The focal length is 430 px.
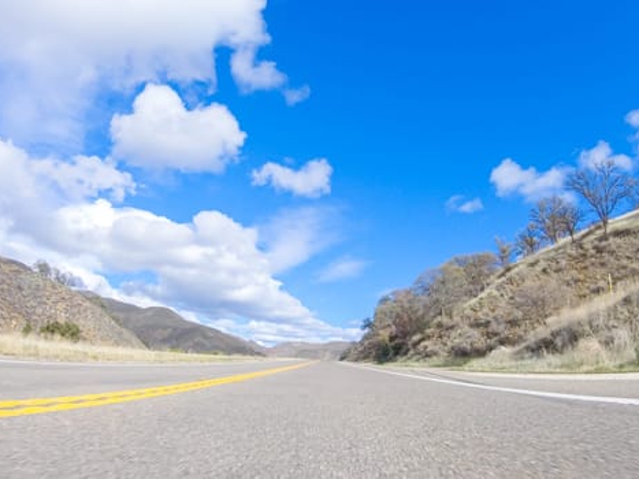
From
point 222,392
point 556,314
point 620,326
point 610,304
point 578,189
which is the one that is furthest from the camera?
point 578,189

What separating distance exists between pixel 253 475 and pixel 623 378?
6.92 m

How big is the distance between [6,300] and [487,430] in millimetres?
57971

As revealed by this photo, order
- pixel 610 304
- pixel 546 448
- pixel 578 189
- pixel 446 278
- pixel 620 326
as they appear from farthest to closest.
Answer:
pixel 446 278 → pixel 578 189 → pixel 610 304 → pixel 620 326 → pixel 546 448

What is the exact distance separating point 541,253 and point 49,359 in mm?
57329

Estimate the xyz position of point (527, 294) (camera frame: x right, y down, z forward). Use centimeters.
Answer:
(1309, 348, 2696)

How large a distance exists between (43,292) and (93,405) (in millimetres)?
66960

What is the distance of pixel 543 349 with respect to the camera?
16.6 metres

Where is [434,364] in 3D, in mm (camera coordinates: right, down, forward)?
(8987, 9744, 33597)

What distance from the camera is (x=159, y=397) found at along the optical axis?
449 cm

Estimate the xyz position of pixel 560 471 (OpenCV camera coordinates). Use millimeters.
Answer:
(949, 912, 1686)

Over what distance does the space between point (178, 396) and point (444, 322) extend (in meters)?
52.2

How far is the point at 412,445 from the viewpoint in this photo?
2.33 meters

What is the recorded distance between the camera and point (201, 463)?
1.89m

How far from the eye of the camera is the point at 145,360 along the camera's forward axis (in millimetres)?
18327

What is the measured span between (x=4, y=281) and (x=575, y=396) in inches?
2514

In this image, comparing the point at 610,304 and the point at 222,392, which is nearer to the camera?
the point at 222,392

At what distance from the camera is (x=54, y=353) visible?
13.8m

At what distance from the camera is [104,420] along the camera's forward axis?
9.35 ft

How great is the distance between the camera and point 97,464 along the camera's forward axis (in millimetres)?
1806

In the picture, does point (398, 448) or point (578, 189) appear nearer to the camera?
point (398, 448)

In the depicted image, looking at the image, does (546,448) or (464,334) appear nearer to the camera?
(546,448)

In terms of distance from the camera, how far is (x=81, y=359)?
14.1 metres
